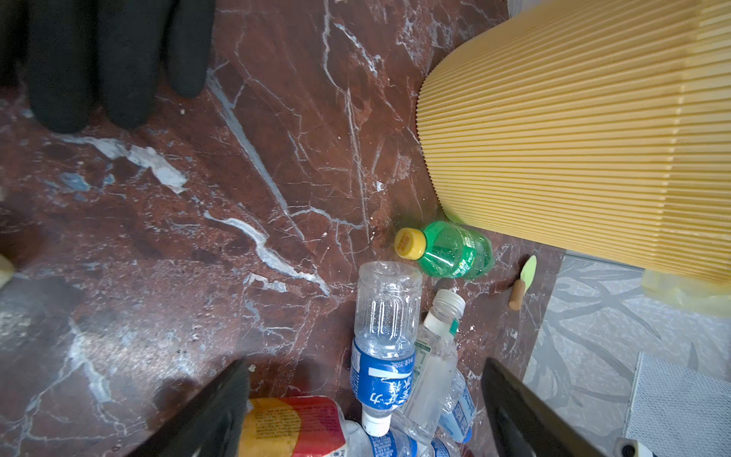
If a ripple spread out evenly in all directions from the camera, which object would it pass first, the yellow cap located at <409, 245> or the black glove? The black glove
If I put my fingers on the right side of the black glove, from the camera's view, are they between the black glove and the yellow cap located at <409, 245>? Yes
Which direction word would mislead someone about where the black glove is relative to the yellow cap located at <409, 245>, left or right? Right
